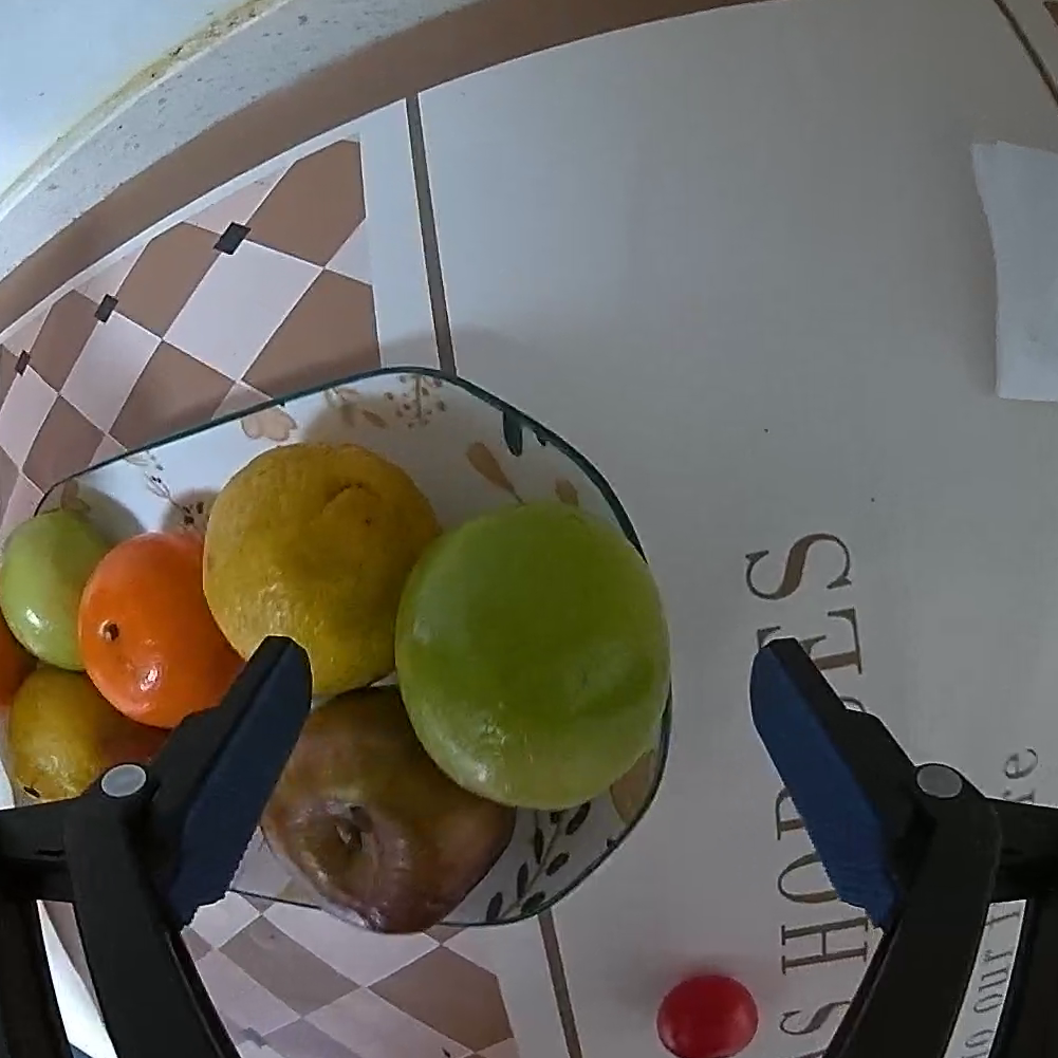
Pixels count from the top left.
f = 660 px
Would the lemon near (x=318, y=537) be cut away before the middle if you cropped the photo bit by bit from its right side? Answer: no
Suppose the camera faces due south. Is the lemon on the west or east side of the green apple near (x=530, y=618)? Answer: east
